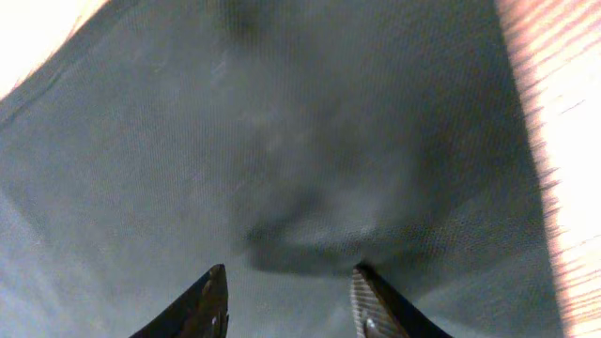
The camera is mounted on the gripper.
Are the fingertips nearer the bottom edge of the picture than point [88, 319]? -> no
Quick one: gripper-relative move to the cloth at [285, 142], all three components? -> left: 0.3 cm / up: 4.1 cm / forward: 1.1 cm
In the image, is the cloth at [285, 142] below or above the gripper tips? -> above
